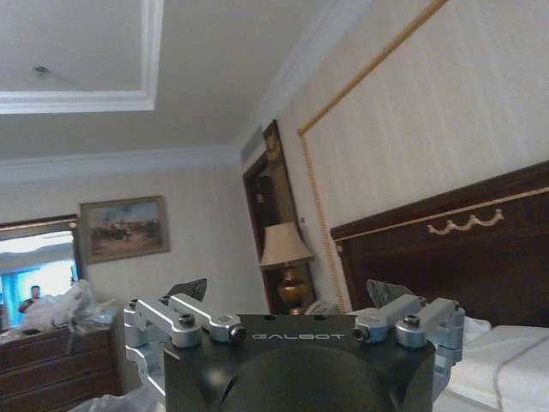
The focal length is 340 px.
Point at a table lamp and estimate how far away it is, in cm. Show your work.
Position in the image: (285, 258)
Edge pixels: (267, 227), (306, 293)
Apparent size = √((306 − 267)² + (293 − 227)²) = 77 px
True size ≈ 59.7 cm
Depth = focal length × true size / apparent size = 340 × 59.7 / 77 = 263.6 cm
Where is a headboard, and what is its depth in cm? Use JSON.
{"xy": [446, 258], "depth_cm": 149.9}
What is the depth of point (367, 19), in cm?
181.4
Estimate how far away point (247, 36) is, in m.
2.197
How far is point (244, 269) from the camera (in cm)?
382.9
